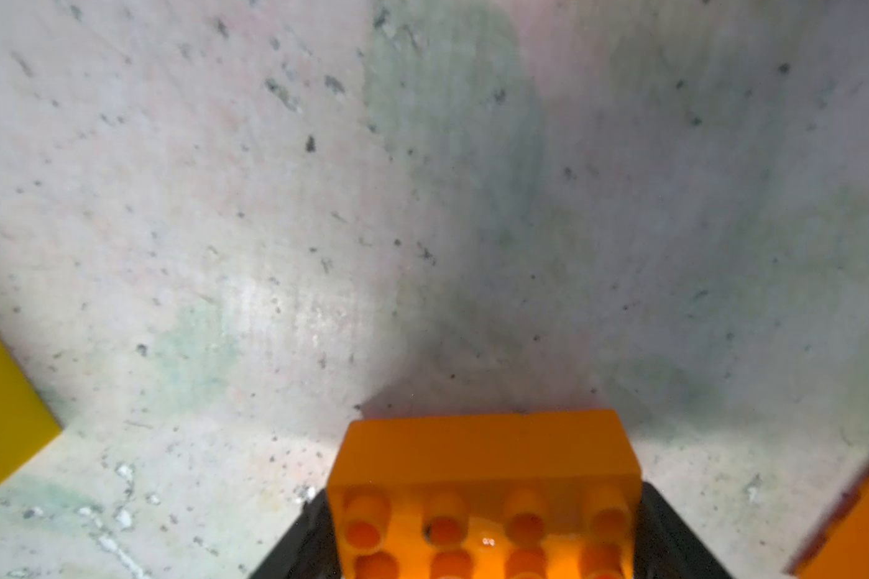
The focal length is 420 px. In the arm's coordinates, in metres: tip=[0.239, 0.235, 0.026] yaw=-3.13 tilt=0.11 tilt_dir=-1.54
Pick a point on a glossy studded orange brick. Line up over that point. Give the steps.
Glossy studded orange brick: at (476, 504)
Spot straight below the gripper: (477, 499)
Gap right in the picture ≈ 0.000 m
Gap up in the picture ≈ 0.009 m
Picture right, in the arm's axes = (cos(yaw), sin(yaw)) = (cos(-3.13), sin(-3.13)) = (-1.000, -0.012)
Picture up, in the arm's axes = (-sin(yaw), cos(yaw)) = (0.012, -1.000)
Move = gap right × picture right + gap up × picture up = 0.000 × (-1.000, -0.012) + 0.009 × (0.012, -1.000) = (0.000, -0.009) m
Target = tip + move = (0.239, 0.235) + (0.000, -0.009) = (0.239, 0.226) m
Length of the move = √(0.000² + (-0.009)²) = 0.009 m
Lined up before moving (within 0.02 m)? 0.009 < 0.02, so yes
